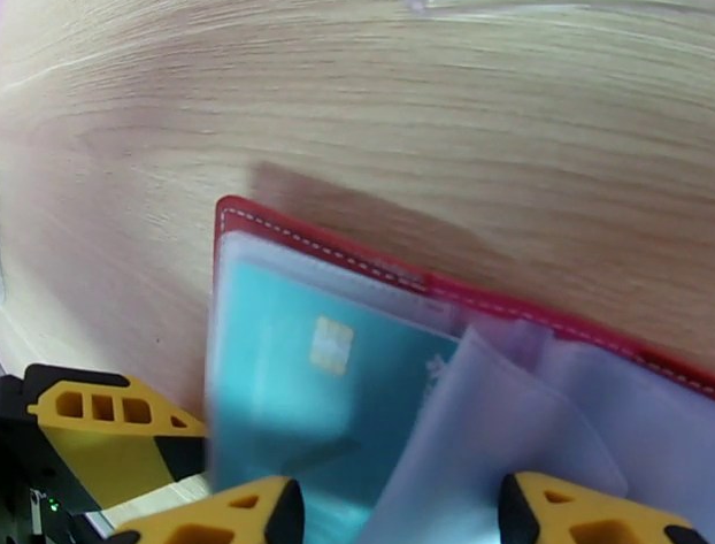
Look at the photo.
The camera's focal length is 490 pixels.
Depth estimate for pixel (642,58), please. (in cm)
approx. 6.8 cm
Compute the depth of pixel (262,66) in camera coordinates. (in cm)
approx. 11.8 cm
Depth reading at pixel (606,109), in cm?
approx. 7.4 cm
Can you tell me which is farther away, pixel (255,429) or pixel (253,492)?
pixel (255,429)
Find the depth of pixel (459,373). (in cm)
approx. 8.6 cm
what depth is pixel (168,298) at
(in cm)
approx. 15.6 cm
